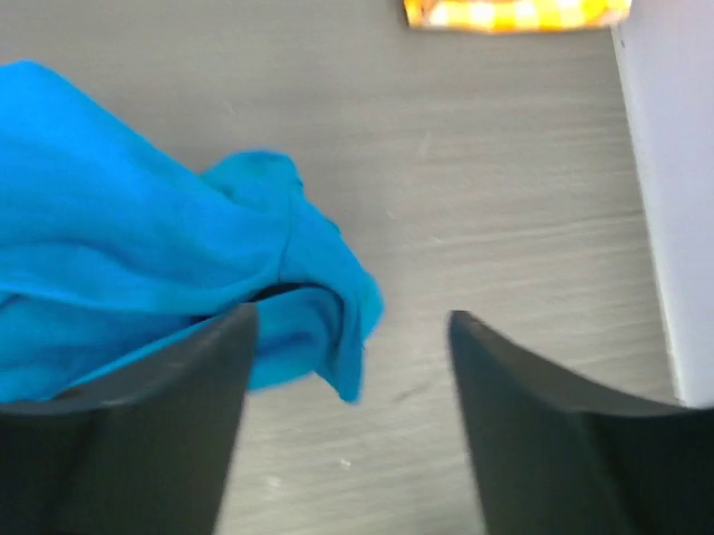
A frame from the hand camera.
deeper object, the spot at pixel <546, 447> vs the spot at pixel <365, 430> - The spot at pixel <365, 430>.
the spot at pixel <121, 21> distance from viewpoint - 40cm.
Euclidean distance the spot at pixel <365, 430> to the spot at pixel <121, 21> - 44cm.
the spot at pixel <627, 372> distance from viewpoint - 44cm.
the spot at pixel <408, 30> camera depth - 45cm.
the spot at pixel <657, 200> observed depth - 47cm.
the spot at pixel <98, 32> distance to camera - 40cm.
